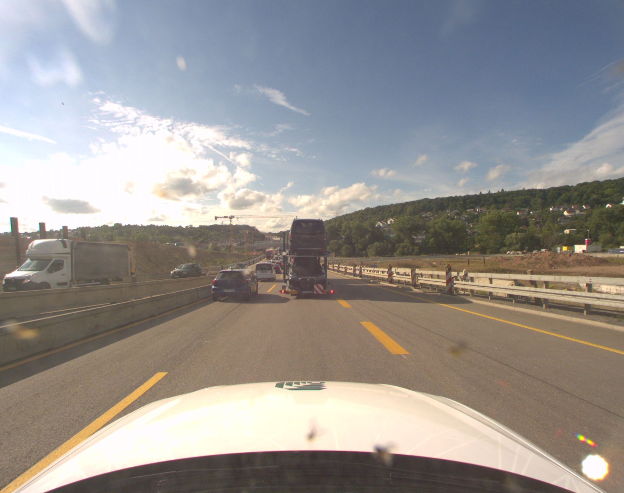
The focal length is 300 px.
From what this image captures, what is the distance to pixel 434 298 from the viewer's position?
45.5 ft

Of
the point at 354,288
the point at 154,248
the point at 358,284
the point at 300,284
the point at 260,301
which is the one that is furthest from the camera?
the point at 154,248

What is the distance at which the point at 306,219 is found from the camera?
14745 millimetres

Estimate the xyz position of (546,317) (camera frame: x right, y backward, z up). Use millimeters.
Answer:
(6645, -8929, -2007)

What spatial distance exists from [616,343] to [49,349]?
10742mm

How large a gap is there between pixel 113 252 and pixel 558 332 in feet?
79.6

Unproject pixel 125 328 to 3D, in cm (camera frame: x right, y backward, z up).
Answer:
(-479, -744, -206)

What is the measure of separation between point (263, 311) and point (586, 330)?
8457mm

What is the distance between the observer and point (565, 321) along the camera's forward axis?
831 centimetres

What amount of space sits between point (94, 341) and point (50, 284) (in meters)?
14.4

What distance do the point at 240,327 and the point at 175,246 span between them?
61.0m

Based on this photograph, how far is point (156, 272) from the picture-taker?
38.6 metres

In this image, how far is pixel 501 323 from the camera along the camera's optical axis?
8029 mm

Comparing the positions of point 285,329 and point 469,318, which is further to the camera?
point 469,318

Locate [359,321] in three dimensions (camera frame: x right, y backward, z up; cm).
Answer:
(127, -822, -200)

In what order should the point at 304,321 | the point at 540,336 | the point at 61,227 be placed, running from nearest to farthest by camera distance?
the point at 540,336 → the point at 304,321 → the point at 61,227

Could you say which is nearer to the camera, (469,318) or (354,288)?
(469,318)

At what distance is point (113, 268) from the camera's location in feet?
68.8

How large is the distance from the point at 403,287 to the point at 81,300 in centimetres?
1727

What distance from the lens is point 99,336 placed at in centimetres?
655

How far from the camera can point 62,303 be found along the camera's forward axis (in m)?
10.3

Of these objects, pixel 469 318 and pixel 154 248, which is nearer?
pixel 469 318

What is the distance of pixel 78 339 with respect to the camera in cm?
607
